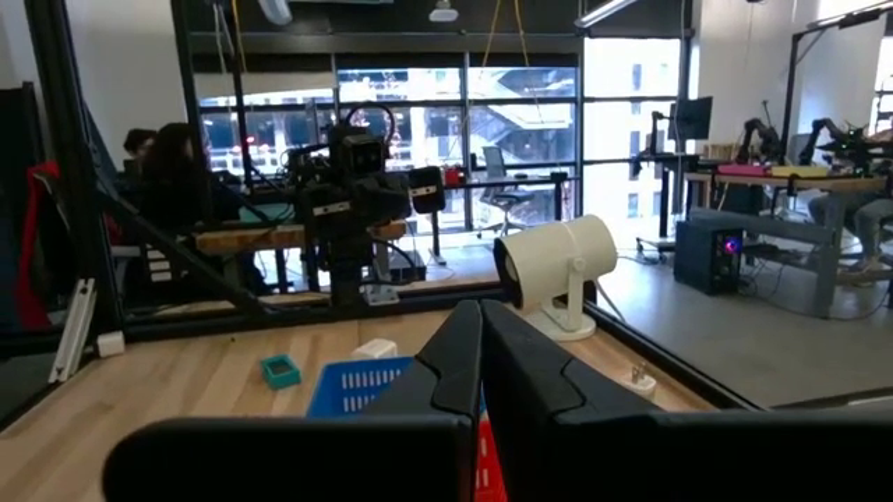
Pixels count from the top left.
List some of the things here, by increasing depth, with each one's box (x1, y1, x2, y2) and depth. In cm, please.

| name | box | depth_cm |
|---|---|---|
| small white object | [622, 364, 657, 400] | 44.7 |
| blue plastic basket | [306, 357, 413, 418] | 47.1 |
| teal square container | [261, 354, 301, 390] | 56.7 |
| small white object | [352, 339, 398, 360] | 57.7 |
| small white object | [96, 330, 124, 358] | 64.9 |
| black computer tower | [674, 220, 742, 294] | 305.3 |
| black monitor | [667, 96, 713, 141] | 337.4 |
| office chair | [477, 146, 534, 238] | 429.7 |

